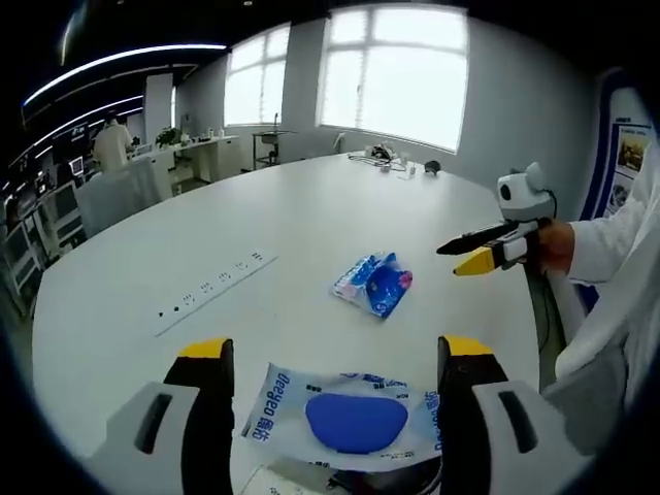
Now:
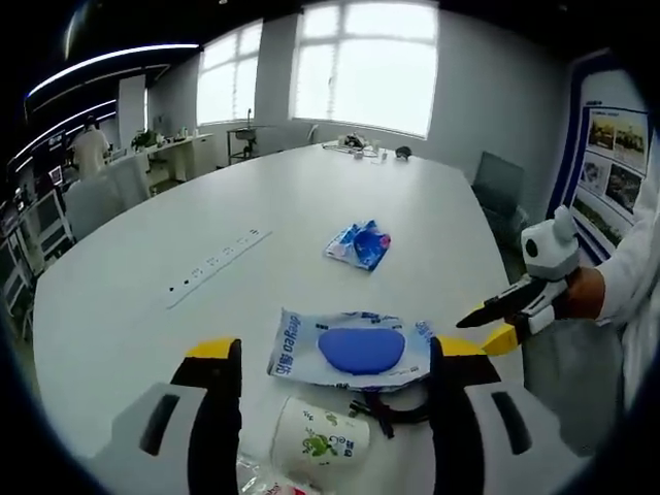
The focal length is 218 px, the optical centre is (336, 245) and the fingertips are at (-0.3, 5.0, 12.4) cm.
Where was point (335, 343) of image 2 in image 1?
[325, 413]
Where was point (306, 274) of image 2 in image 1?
[307, 317]
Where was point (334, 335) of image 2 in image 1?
[326, 402]
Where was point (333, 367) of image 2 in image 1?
[317, 440]
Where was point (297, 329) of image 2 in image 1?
[283, 390]
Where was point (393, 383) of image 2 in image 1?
[380, 468]
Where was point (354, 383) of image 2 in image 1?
[335, 463]
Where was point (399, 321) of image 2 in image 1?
[407, 388]
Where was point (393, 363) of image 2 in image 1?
[387, 442]
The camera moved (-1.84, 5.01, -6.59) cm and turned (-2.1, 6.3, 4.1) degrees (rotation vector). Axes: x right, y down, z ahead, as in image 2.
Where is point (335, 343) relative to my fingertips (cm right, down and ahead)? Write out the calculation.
Match in image 1: (325, 413)
Lens distortion: too large to triangulate
Estimated depth: about 25.0 cm
Right of the camera: about -0.1 cm
Down from the camera: about 12.2 cm
Offset = (right, down, depth) - fingertips = (-0.1, 12.2, 25.0) - (-0.3, 5.0, 12.4) = (0.2, 7.2, 12.6) cm
Is that point where the fingertips would close? no
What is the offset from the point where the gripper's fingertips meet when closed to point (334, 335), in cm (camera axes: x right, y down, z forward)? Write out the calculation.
Match in image 1: (326, 402)
Lens distortion: too large to triangulate
Estimated depth: about 26.5 cm
Right of the camera: about -0.2 cm
Down from the camera: about 11.7 cm
Offset = (right, down, depth) - fingertips = (-0.2, 11.7, 26.5) - (-0.3, 5.0, 12.4) = (0.1, 6.7, 14.1) cm
Is that point where the fingertips would close? no
